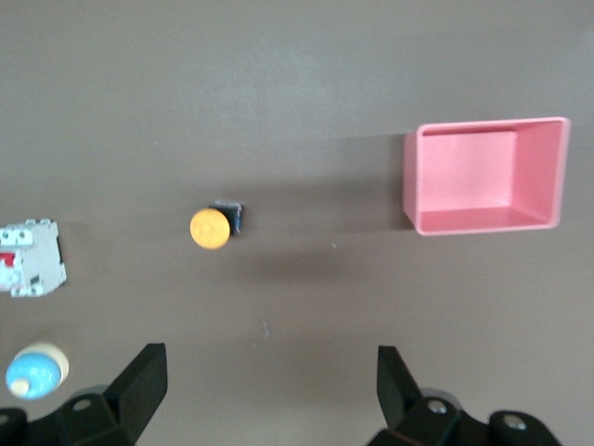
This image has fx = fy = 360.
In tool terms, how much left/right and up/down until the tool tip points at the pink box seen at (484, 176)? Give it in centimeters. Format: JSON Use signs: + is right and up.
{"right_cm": 23.0, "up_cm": 8.6}
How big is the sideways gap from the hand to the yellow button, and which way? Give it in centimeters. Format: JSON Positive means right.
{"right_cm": -7.4}
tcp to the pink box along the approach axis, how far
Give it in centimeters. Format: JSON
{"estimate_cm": 26.4}
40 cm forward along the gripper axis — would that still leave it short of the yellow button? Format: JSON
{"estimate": false}
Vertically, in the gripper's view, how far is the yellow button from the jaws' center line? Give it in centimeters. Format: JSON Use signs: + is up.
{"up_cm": 3.7}
